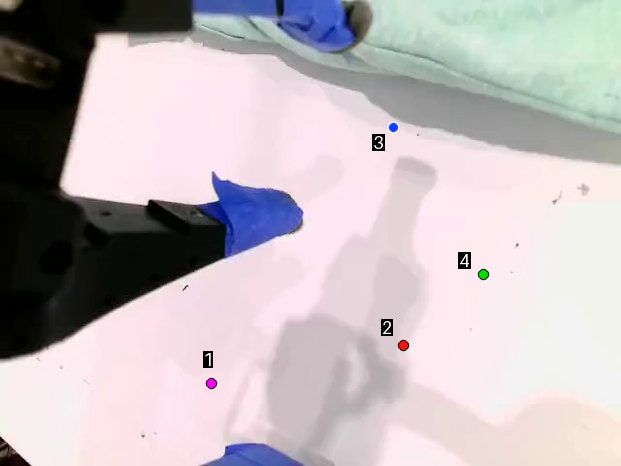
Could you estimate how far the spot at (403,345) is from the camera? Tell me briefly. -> Roughly 14.8 cm from the viewpoint.
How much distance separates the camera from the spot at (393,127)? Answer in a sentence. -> It's about 17.7 cm away.
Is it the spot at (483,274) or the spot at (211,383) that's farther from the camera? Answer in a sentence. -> The spot at (211,383) is more distant.
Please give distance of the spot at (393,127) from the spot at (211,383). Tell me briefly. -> About 14.7 cm.
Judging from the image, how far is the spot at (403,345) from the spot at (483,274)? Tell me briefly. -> approx 3.9 cm
